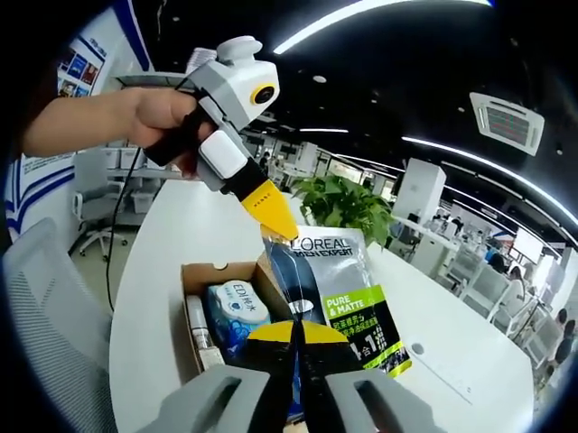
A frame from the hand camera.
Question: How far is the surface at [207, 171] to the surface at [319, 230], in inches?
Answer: About 4 in

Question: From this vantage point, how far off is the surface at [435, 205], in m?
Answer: About 4.52 m

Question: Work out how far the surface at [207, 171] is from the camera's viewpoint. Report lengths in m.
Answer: About 0.13 m

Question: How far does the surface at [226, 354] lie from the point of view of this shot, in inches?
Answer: About 9 in

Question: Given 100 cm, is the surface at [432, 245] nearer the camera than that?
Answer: No

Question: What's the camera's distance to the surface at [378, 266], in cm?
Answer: About 77 cm

